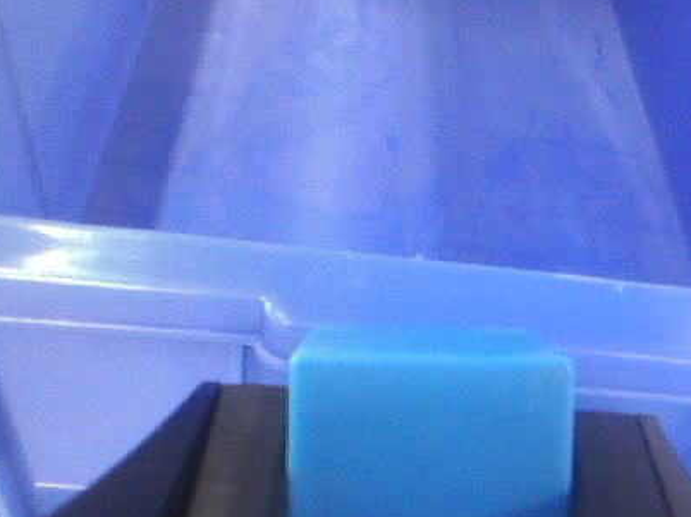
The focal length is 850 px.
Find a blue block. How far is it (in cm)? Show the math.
Pixel: (432, 440)
Edge pixels: (291, 481), (569, 486)
Span in the image = sqrt((569 - 291)^2 + (486 - 481)^2) = 278 px
Actual span: about 3.2 cm
Depth = focal length * actual span / span in the image = 850 * 3.2 / 278 = 9.8 cm
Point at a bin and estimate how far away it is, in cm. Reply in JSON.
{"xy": [664, 139], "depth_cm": 51.5}
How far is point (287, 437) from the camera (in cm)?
9.9
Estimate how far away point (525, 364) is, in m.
0.095
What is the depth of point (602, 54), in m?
0.586
